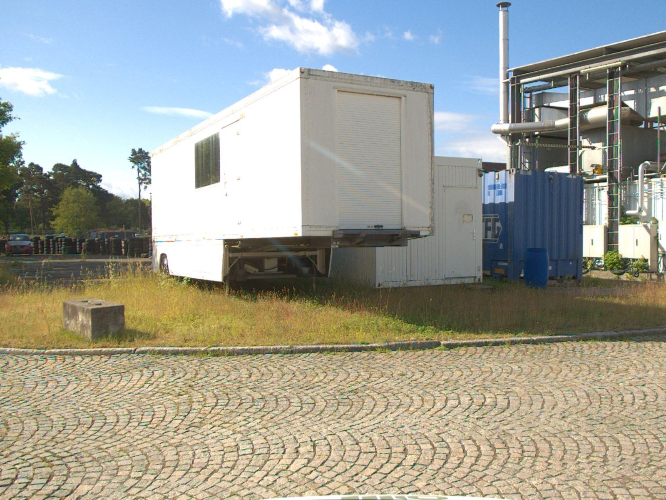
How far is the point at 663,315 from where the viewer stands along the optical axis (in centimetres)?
1100

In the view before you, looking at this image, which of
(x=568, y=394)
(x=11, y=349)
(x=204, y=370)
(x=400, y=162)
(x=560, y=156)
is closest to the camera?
(x=568, y=394)

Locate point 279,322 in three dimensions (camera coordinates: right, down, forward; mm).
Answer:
(-821, 1054, 10351)

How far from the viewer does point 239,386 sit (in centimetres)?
707

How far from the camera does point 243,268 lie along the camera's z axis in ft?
46.9

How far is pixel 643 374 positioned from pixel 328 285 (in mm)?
8746

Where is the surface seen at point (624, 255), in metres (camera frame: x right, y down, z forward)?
(9.05, 0.17, 20.52)

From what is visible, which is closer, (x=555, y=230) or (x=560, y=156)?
(x=555, y=230)

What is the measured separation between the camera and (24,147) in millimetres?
35490

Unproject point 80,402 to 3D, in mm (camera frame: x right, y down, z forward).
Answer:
(-2488, 1434, 6751)

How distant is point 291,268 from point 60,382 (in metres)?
7.97

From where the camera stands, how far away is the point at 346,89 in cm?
1056

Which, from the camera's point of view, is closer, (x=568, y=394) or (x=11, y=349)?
(x=568, y=394)

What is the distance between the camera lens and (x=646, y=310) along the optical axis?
36.2ft

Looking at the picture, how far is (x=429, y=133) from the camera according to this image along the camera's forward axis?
11232 mm

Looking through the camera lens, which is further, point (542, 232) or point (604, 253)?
point (604, 253)

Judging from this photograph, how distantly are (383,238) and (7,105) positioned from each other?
27.0 metres

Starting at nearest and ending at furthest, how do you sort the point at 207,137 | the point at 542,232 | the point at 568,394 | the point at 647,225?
the point at 568,394
the point at 207,137
the point at 542,232
the point at 647,225

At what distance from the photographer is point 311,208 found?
10.3 meters

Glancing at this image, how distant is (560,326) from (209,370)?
5.42m

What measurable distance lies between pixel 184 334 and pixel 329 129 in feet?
12.0

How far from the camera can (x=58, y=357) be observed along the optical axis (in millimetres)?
9035

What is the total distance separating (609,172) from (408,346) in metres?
14.8
